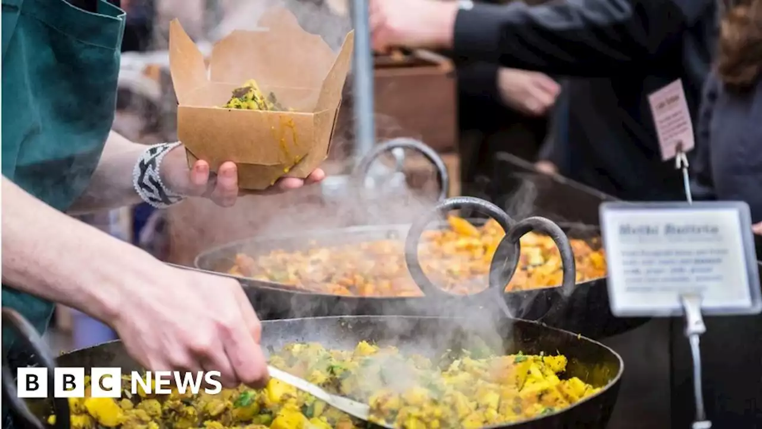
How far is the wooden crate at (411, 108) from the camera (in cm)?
318.0
